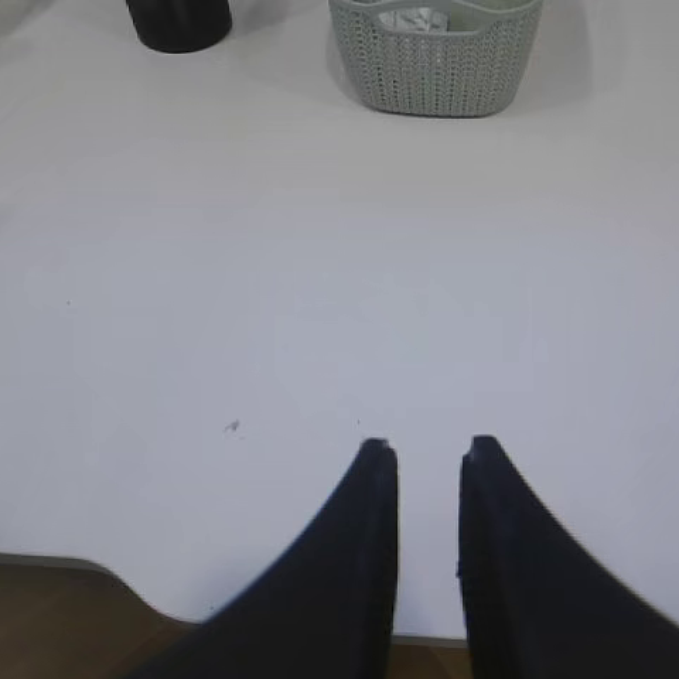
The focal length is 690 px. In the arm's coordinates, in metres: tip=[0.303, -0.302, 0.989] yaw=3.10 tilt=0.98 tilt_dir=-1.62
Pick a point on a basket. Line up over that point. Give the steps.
Basket: at (461, 71)
Where the gripper would land: (412, 630)
Gap right in the picture ≈ 0.035 m
Gap up in the picture ≈ 0.354 m
Picture right, in the arm's axes = (cos(yaw), sin(yaw)) = (cos(3.10), sin(3.10)) = (-0.999, 0.042)
Picture up, in the arm's axes = (-sin(yaw), cos(yaw)) = (-0.042, -0.999)
Move = gap right × picture right + gap up × picture up = 0.035 × (-0.999, 0.042) + 0.354 × (-0.042, -0.999) = (-0.050, -0.352) m
Goal = tip + move = (0.303, -0.302) + (-0.050, -0.352) = (0.253, -0.654) m
Distance to move = √((-0.050)² + (-0.352)²) = 0.356 m
Lined up to begin with (within 0.02 m)? 0.356 ≥ 0.02, so no
